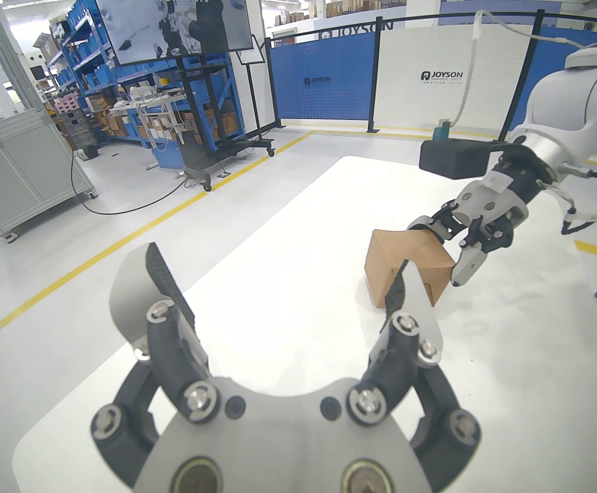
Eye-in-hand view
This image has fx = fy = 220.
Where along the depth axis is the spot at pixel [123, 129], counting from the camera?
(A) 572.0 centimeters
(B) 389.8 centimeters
(B)
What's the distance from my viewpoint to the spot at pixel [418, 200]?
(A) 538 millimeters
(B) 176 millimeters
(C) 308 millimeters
(A)
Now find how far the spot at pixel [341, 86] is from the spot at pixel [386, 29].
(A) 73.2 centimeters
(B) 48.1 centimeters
(A)
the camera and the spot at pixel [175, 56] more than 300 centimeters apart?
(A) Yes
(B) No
(B)
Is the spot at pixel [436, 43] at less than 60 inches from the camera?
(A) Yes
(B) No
(B)
